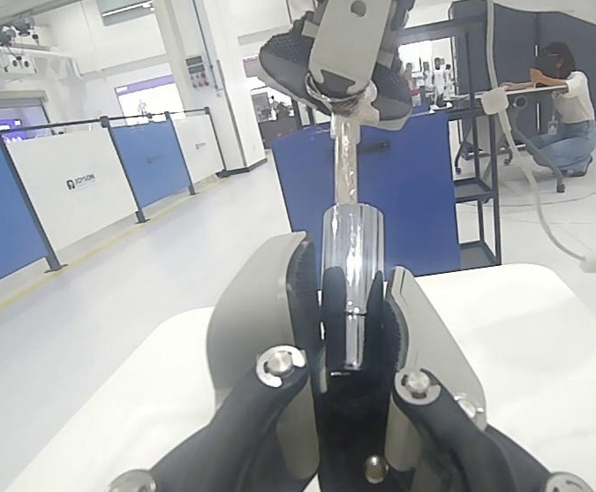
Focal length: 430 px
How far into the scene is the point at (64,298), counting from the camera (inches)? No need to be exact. 111 in
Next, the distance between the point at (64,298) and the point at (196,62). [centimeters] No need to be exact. 398 cm
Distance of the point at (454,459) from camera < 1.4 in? no
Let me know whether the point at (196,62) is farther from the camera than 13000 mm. no
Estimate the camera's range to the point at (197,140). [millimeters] 5815 mm
